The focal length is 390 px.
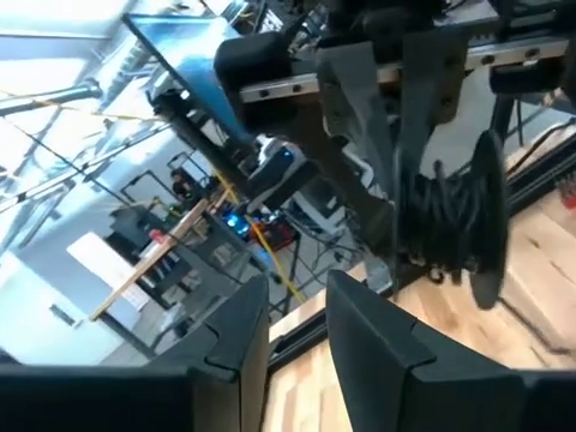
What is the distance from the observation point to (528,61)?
0.727ft

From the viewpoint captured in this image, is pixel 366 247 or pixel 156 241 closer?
pixel 366 247

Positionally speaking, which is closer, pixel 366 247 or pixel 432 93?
pixel 432 93

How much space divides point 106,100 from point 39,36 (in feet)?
3.56

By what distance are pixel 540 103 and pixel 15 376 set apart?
113.26 inches

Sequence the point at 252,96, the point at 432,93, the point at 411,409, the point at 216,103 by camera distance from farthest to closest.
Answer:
the point at 216,103
the point at 252,96
the point at 432,93
the point at 411,409

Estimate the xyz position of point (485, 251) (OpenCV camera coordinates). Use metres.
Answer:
(0.067, 0.012, 0.136)

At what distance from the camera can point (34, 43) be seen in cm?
327.8

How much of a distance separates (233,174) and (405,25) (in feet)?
3.10

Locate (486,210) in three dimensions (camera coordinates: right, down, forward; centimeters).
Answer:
(6.7, -0.2, 13.5)

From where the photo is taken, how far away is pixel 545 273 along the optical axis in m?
0.51

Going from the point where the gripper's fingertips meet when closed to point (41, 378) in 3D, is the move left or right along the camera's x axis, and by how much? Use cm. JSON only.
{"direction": "left", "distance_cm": 2.6}

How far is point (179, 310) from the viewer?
11.636ft

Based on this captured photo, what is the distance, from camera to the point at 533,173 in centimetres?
65.6

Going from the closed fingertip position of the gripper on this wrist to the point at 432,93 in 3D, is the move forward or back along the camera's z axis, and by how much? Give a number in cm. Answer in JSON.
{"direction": "forward", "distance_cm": 7.9}

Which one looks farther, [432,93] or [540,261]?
[540,261]

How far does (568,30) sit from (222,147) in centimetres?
98.0

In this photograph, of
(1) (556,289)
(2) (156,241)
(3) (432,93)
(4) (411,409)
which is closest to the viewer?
(4) (411,409)

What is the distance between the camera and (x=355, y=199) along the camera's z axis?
0.65m

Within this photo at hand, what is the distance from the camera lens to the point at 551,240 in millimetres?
548

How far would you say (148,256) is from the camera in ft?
9.83

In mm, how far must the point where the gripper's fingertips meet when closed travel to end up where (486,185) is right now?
76

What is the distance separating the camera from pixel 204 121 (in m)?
1.09

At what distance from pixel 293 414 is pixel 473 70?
625 millimetres

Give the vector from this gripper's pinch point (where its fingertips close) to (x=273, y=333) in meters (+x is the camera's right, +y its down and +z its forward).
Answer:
(-0.041, 0.263, 0.829)

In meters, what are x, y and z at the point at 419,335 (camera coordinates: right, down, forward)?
(0.023, 0.021, 0.068)

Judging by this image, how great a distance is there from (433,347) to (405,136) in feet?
0.45
